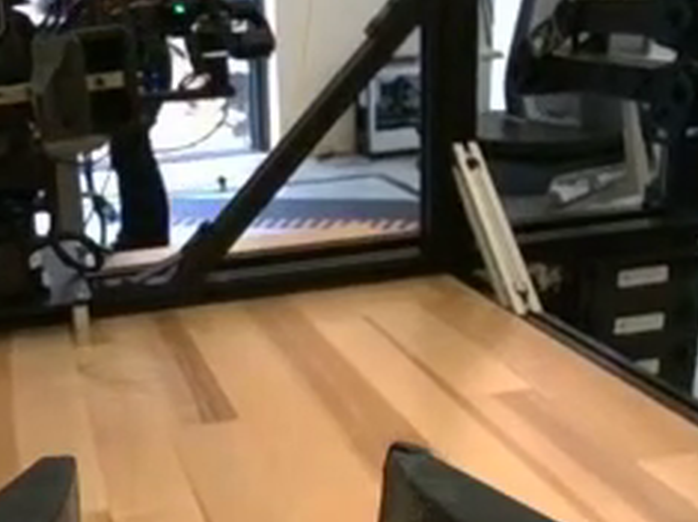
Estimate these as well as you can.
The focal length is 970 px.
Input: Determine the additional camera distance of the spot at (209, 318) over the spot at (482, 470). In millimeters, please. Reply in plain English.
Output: About 236 millimeters.
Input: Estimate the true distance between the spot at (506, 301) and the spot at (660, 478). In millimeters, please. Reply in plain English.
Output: About 273 millimeters, straight-line.
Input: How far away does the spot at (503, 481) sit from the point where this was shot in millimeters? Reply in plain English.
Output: Around 505 millimeters.
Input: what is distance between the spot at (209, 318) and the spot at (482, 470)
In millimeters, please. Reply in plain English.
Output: 302 millimeters
